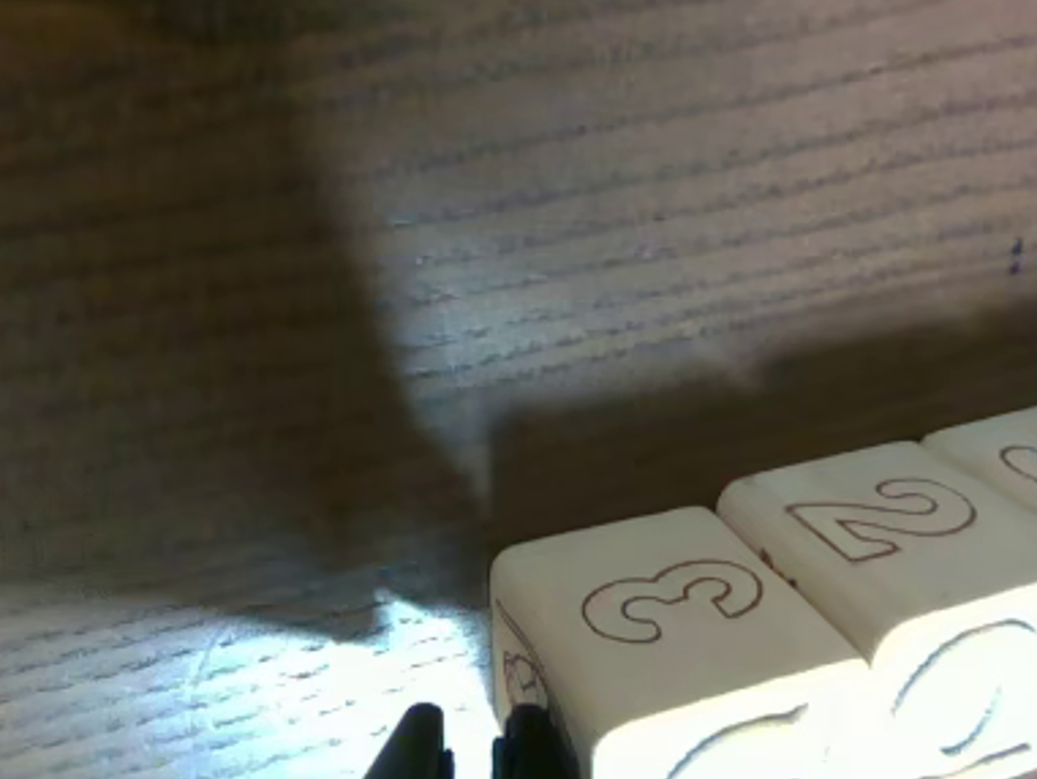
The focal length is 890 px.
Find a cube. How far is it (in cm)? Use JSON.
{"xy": [964, 595], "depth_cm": 8.8}
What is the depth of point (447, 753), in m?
0.091
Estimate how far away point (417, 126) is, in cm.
8.1
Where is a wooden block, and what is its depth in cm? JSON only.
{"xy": [698, 676], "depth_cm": 8.3}
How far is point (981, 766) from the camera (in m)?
0.098
